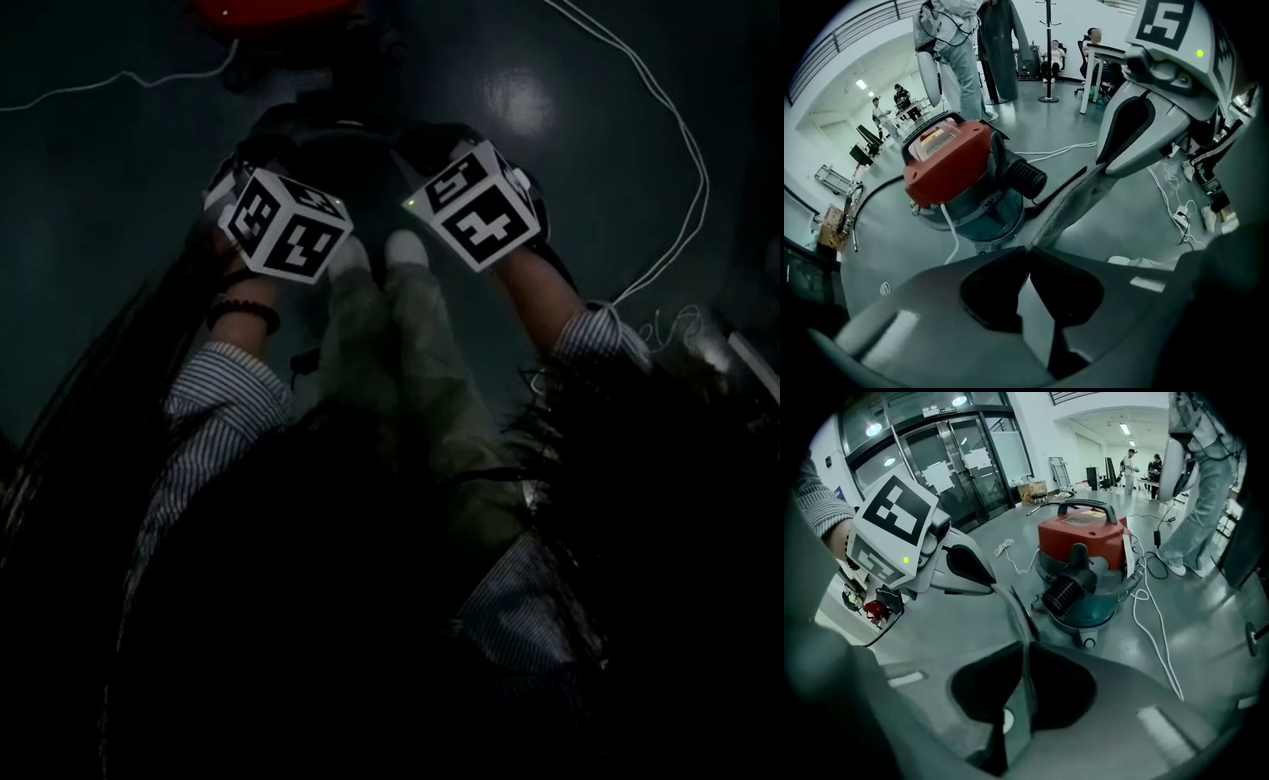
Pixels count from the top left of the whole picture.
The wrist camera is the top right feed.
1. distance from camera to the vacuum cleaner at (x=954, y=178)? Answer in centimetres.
15.7
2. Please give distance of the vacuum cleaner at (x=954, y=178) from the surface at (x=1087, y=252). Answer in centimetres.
53.4
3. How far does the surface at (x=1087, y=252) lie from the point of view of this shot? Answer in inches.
16.7
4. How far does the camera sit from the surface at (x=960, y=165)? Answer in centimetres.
15.4
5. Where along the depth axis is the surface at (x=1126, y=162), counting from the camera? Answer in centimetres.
8.5
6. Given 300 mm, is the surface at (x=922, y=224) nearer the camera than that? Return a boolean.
false
